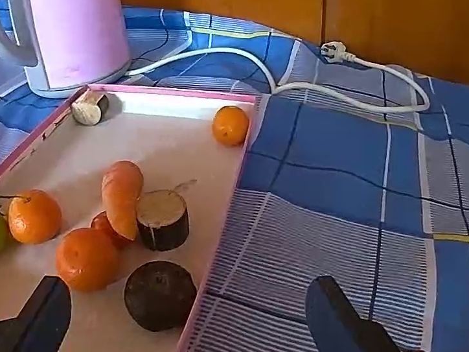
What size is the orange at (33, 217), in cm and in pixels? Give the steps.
Actual span ≈ 3.7 cm
Opposite edges: (27, 190), (40, 242)
Span in pixels = √((40 − 27)² + (242 − 190)²) = 54 px
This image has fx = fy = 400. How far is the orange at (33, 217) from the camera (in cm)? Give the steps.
Distance from the camera = focal length × actual span ÷ span in pixels = 400 × 3.7 ÷ 54 = 27.4 cm
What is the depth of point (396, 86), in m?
0.437
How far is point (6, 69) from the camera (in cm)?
56.7
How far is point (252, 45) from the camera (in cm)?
54.0
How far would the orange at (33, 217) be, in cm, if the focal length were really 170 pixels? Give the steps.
Distance from the camera = focal length × actual span ÷ span in pixels = 170 × 3.7 ÷ 54 = 11.6 cm
